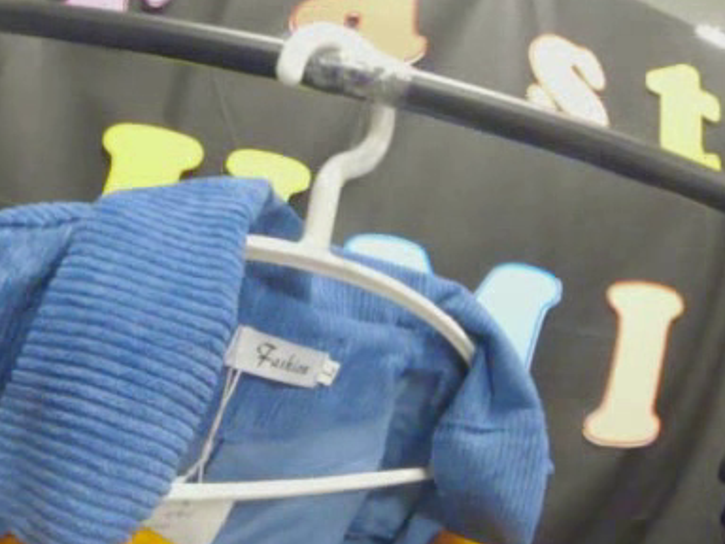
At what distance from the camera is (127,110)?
3.205ft

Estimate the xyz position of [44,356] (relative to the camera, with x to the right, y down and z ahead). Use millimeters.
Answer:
(-70, 23, 122)

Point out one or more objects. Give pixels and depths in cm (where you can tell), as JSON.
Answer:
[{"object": "white hanger", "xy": [355, 267]}, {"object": "black rail", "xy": [184, 42], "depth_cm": 23.0}]

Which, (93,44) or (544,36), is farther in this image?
(544,36)

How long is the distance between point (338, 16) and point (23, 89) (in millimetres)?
622

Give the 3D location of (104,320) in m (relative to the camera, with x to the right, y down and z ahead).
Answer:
(-0.058, 0.013, 0.128)

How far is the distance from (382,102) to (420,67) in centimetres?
88.9

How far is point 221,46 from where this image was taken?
0.764 ft

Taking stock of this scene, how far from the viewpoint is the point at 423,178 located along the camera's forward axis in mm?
1042

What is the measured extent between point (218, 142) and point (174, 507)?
91.6 centimetres

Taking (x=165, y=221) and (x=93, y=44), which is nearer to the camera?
(x=165, y=221)

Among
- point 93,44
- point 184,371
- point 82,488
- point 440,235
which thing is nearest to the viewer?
point 82,488

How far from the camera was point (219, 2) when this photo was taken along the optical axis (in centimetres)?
102.4

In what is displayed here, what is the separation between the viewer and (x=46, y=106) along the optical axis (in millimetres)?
929

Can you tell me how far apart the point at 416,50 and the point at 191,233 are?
1023mm

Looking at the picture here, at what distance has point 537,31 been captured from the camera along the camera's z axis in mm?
1084

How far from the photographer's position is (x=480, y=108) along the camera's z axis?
0.251 metres

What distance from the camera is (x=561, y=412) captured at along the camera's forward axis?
995mm
